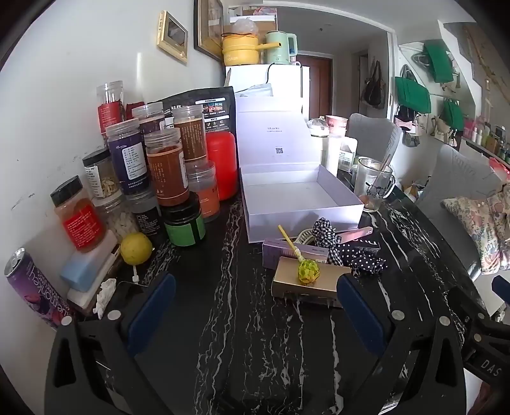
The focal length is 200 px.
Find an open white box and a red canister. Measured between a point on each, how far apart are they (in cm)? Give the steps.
Open white box: at (300, 191), depth ≈ 49.0 cm
Red canister: at (223, 165), depth ≈ 41.9 cm
Difference across the image ≈ 19.1 cm
Depth difference = 49.0 − 41.9 = 7.1 cm
Distance = √(difference across the image² + depth difference²) = √(19.1² + 7.1²) = 20.4 cm
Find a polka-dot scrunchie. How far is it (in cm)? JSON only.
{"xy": [363, 260], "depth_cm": 26.7}
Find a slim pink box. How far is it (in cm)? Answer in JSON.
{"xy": [357, 234], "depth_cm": 30.2}
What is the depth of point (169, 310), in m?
0.23
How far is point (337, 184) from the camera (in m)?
0.43
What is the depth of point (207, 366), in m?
0.17
